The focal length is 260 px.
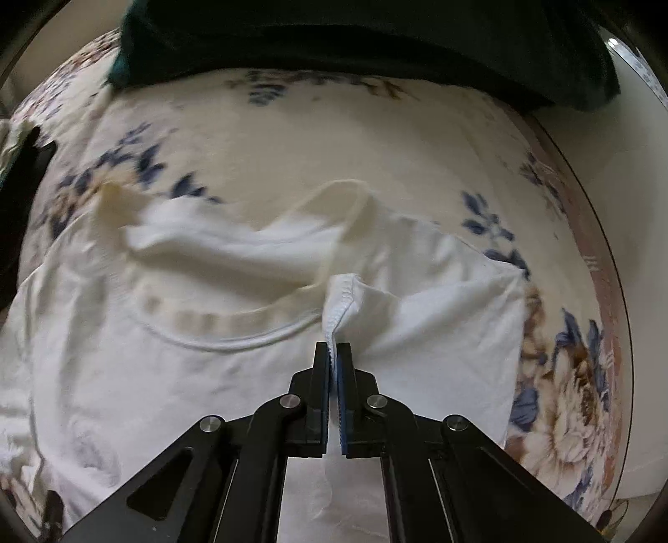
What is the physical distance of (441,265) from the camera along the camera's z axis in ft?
0.49

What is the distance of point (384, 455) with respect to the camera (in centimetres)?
5.7

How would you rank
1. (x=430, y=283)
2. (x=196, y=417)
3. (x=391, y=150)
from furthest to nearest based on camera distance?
1. (x=391, y=150)
2. (x=430, y=283)
3. (x=196, y=417)

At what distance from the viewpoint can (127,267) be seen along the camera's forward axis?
4.78 inches

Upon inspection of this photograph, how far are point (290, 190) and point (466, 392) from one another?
174 mm

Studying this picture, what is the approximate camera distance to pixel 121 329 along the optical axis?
11.2cm

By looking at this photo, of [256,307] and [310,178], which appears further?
[310,178]

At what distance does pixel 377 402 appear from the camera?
0.07 metres

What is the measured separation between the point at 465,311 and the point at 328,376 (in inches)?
3.80

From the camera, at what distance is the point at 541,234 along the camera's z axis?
213 mm

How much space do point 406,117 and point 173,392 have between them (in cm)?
30.5

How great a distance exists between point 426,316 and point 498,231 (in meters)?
0.14

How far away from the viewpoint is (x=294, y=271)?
13.1 cm

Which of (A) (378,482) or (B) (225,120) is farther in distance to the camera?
(B) (225,120)

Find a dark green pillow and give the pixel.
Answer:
(376,42)

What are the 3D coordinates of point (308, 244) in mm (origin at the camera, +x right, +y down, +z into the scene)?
(-11, -20, 133)

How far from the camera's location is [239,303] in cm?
12.8

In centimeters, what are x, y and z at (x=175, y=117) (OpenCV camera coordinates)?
(-14.9, -15.9, 17.6)
